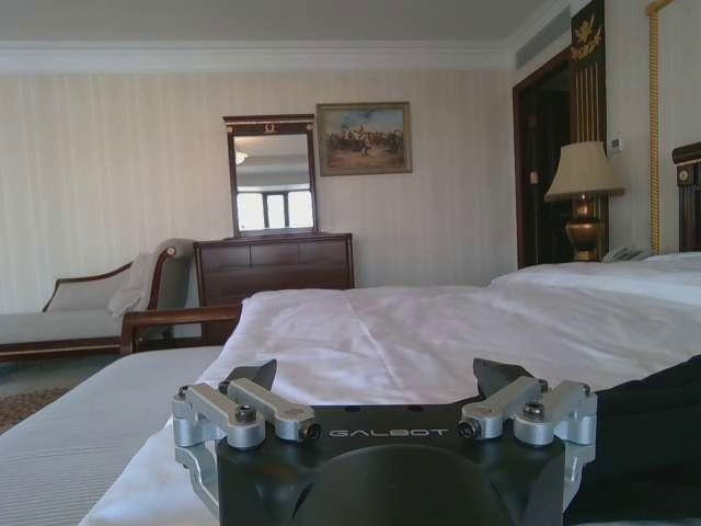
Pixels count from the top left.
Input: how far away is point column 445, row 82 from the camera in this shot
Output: 3.79 m
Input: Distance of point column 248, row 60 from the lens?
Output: 3.55 m
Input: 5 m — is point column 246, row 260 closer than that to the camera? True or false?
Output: true
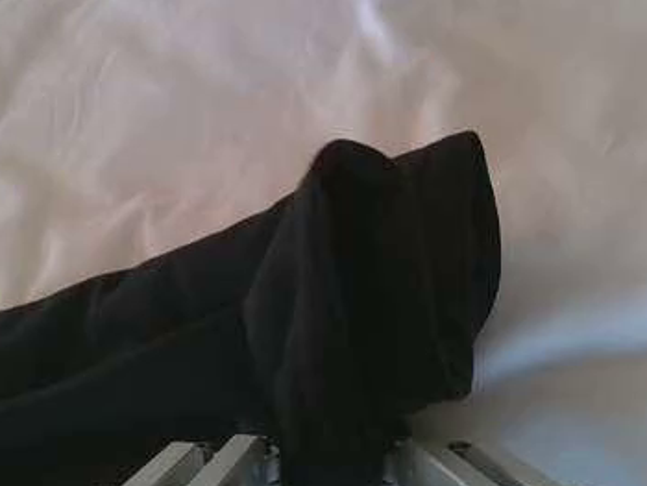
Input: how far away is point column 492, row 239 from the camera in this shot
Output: 0.22 m
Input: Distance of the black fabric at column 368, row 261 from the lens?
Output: 0.20 m
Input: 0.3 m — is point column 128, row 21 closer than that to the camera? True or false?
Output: false
